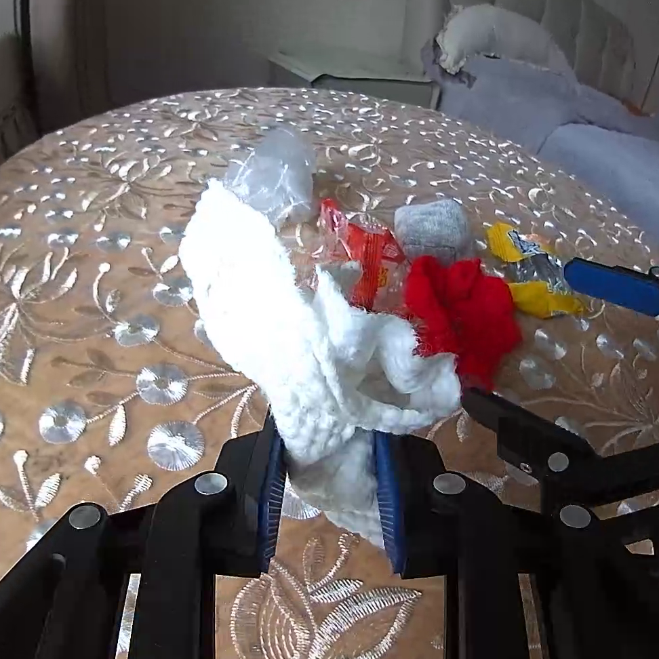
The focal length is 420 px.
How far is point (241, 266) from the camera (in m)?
0.10
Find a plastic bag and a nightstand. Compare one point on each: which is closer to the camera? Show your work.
Plastic bag: pixel (272, 182), depth ≈ 25.1 cm
Nightstand: pixel (298, 65), depth ≈ 113.9 cm
Compare the depths: 25.1 < 113.9
Closer: plastic bag
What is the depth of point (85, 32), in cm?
64.4
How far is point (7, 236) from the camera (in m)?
0.25
